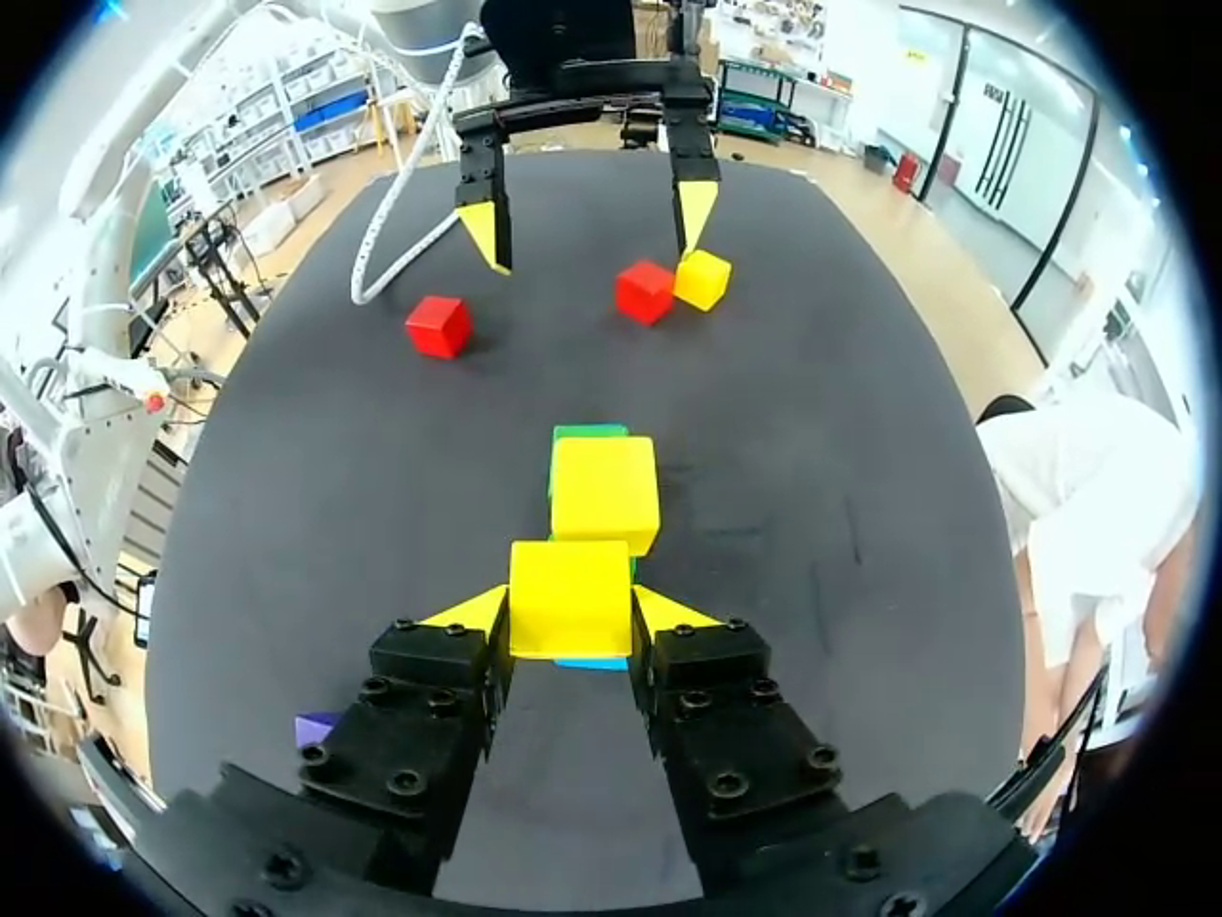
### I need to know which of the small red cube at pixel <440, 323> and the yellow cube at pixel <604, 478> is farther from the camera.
The small red cube

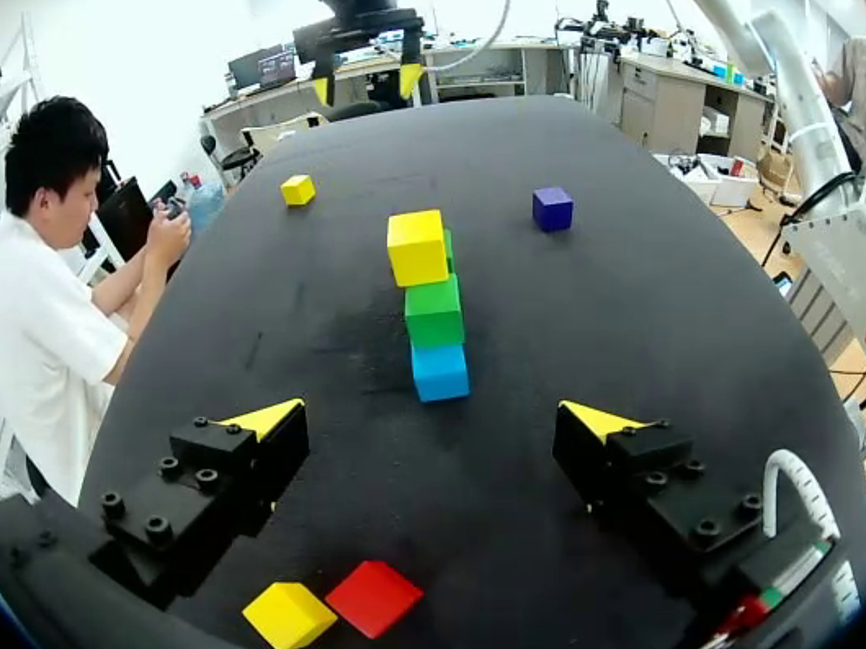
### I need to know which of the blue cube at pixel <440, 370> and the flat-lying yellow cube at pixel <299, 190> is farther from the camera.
The flat-lying yellow cube

